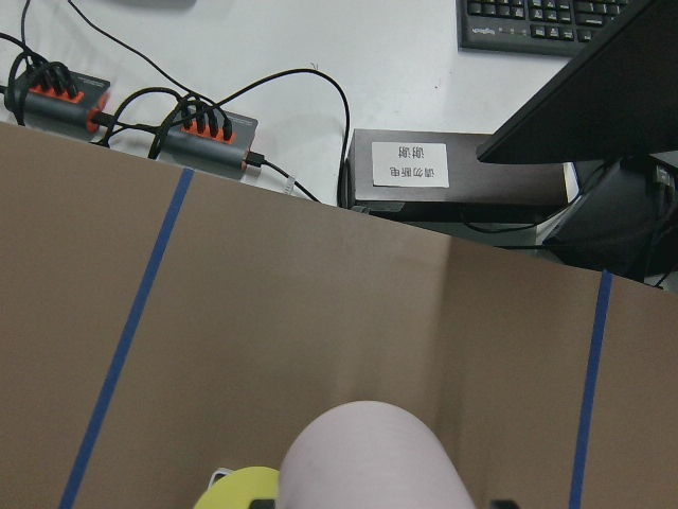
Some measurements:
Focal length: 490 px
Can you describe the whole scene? A brown surface marked with two blue lines fills much of the view, and a pale pinkish rounded object and something yellow sit at the bottom edge. Behind it is a white surface holding two dark and orange hubs with black cables plugged in, a dark box with a white label, and part of a black keyboard. A large black panel juts in from the right.
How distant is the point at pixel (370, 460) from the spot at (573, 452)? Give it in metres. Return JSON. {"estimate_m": 0.343}
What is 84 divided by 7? 84 divided by 7 is 12.
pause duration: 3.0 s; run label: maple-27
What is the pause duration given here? 3.0 s
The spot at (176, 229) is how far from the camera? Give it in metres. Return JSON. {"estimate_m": 0.436}
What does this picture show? It shows a brown surface with two blue stripes, with cables, a dark box and part of a keyboard on a white surface behind it, and a pale rounded object at the bottom edge.
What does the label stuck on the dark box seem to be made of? It seems to be made of paper.
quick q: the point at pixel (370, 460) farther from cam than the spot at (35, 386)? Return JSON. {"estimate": false}
